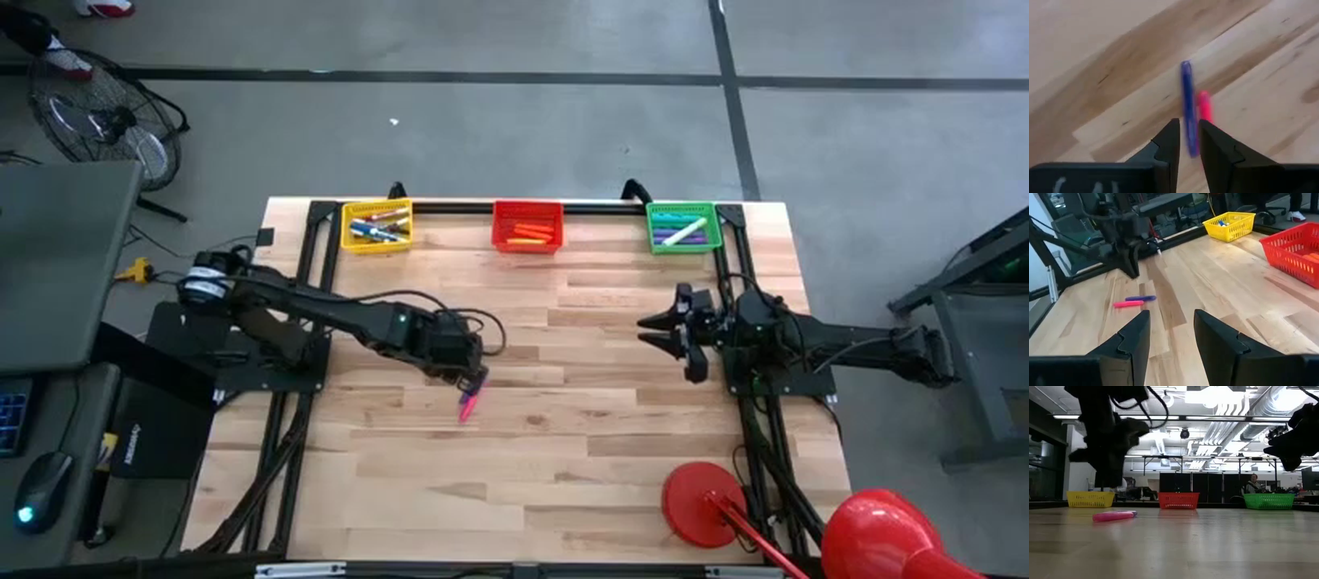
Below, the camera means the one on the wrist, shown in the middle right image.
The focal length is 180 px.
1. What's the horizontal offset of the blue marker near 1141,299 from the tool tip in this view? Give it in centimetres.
4.9 left
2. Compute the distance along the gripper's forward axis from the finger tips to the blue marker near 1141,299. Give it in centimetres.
31.9
